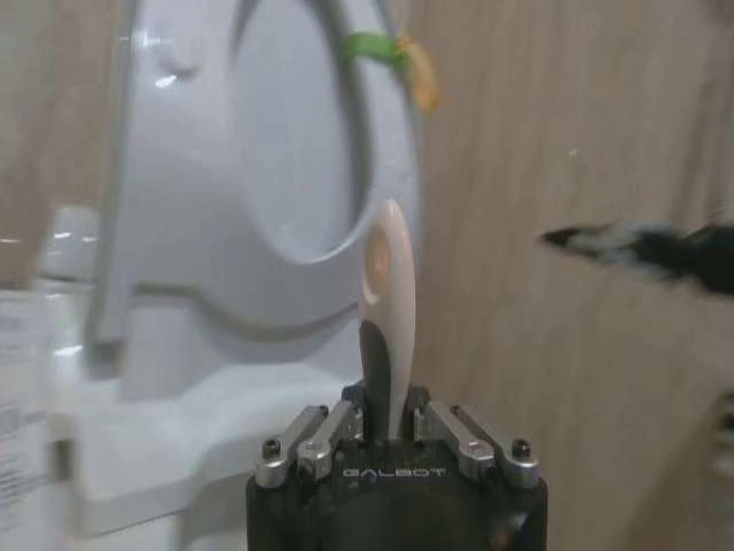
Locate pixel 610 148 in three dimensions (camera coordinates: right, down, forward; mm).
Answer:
(423, -175, 656)

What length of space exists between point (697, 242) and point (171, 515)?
490 millimetres

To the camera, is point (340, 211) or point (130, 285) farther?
point (340, 211)

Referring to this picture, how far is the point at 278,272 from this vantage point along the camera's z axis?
416 mm

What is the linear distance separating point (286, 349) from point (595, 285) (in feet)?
1.758

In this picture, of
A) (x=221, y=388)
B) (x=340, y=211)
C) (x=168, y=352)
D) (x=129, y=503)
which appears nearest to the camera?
(x=129, y=503)

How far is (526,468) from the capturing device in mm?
115

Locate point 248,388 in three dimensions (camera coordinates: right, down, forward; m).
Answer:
(-0.143, 0.093, 0.433)

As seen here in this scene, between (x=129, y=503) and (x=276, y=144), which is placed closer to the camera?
(x=129, y=503)

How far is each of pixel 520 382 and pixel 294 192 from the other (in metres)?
0.516

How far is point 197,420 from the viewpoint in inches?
14.82

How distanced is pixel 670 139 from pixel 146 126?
0.744 m

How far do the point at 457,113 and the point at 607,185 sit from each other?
13.38 inches

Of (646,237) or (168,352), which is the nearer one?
(646,237)

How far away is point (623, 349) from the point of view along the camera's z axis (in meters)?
0.622

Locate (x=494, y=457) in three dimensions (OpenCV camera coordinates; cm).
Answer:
(4.2, 4.5, 12.6)

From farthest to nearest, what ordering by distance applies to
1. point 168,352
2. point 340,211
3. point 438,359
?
1. point 438,359
2. point 340,211
3. point 168,352

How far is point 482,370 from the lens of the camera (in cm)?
77.9

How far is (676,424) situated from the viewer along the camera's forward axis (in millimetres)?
572

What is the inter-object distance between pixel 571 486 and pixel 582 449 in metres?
0.055

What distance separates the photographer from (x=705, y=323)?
560 millimetres

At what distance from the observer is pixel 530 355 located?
71.7 cm

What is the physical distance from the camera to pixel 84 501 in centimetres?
29.5
